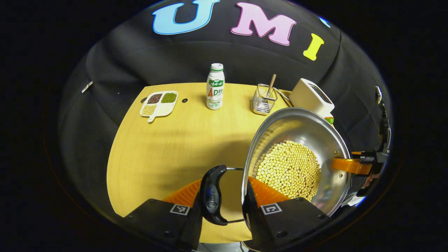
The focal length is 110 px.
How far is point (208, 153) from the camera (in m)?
0.33
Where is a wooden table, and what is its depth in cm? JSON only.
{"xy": [168, 147], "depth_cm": 32.3}
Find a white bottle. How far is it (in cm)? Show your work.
Location: (214, 88)
Edge pixels: (206, 86), (224, 87)
Span in the image = √((224 − 206)² + (87 − 86)²) = 18 px
Real span ≈ 5.8 cm
Depth = focal length × real span ÷ span in the image = 110 × 5.8 ÷ 18 = 35.4 cm
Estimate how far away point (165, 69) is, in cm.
47.3
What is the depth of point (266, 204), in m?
0.07
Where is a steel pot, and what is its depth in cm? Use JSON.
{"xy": [297, 129], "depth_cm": 20.0}
